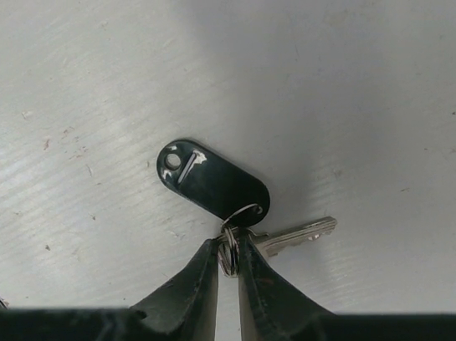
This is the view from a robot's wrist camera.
Explaining to a person looking back at the camera: is the key near x=294, y=235 on their left or right relative to the black tag near x=214, y=180?
Answer: Left
Scanning the image from right to left, is the black tag near x=214, y=180 passed before the key near x=294, y=235?
Answer: No
